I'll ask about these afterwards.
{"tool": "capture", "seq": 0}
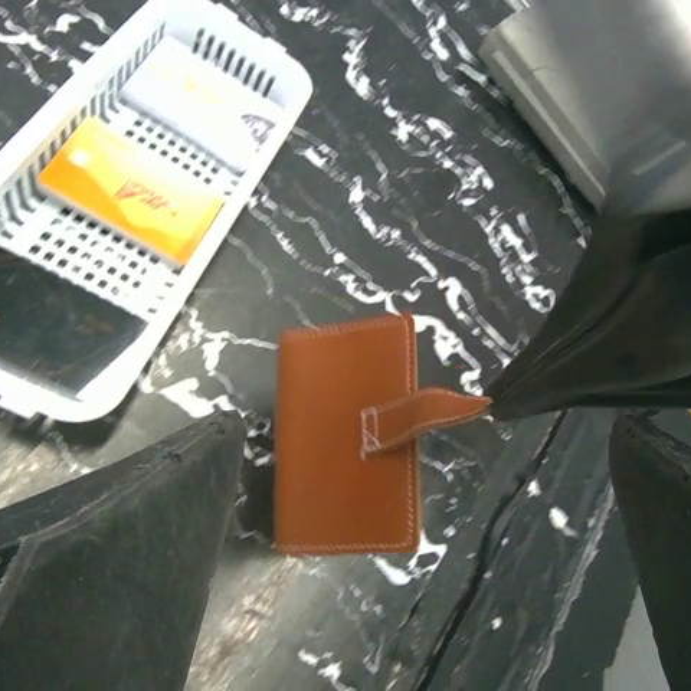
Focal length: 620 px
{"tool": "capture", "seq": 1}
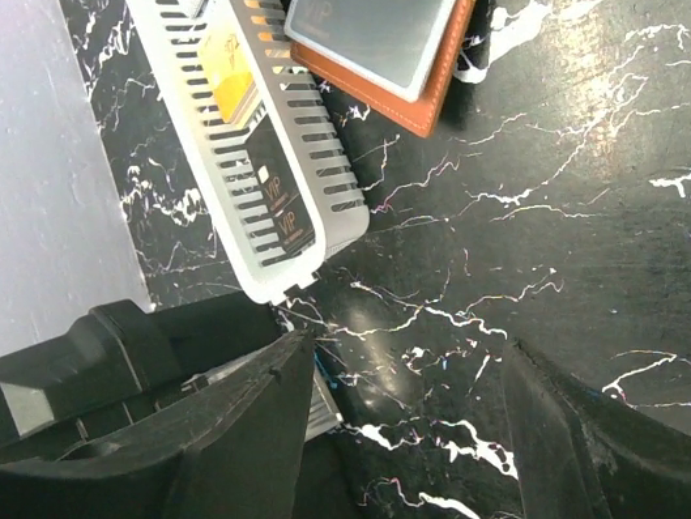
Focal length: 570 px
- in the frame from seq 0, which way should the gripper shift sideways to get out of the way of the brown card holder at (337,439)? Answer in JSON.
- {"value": "right"}
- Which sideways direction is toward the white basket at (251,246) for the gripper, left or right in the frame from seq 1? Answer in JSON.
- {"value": "left"}
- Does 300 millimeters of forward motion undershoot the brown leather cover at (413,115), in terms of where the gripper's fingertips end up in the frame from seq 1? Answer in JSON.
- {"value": false}
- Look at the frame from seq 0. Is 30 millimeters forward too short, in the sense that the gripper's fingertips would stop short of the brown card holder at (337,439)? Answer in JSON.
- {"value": true}
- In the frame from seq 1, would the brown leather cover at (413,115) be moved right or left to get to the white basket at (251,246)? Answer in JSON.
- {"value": "left"}
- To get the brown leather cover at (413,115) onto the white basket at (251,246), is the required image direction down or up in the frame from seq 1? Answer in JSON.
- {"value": "down"}
